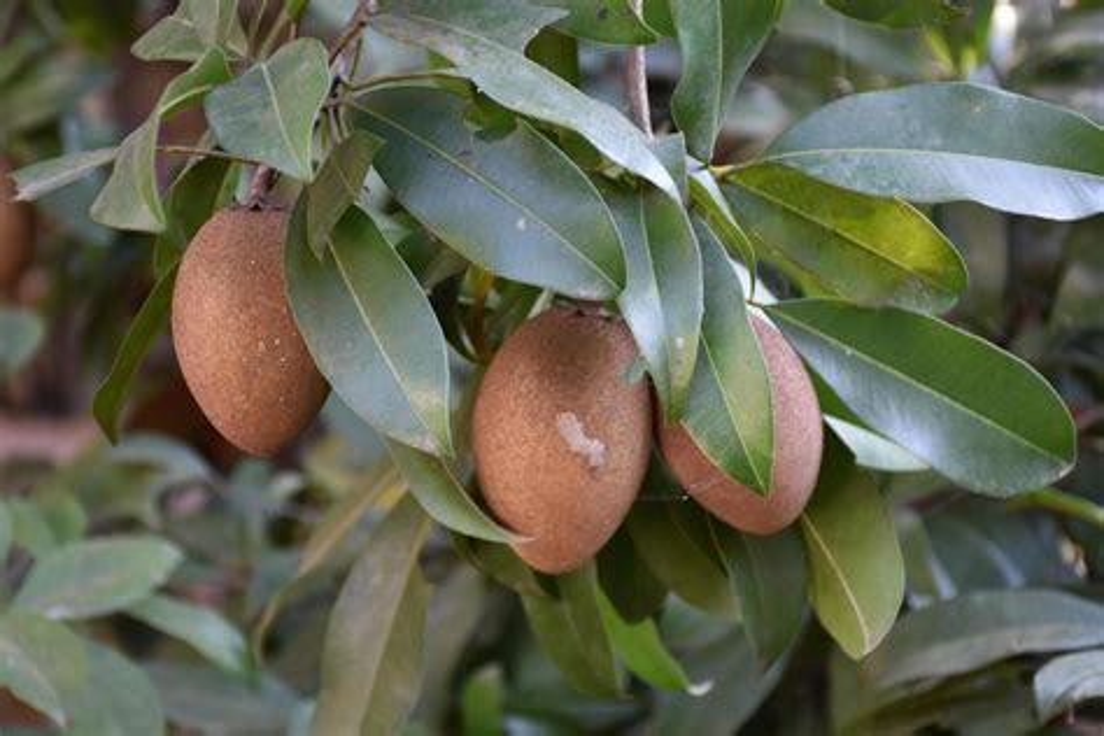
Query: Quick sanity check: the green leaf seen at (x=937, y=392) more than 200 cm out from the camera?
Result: no
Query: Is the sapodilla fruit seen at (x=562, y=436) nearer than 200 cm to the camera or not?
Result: yes
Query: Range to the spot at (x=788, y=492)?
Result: 75.0 cm
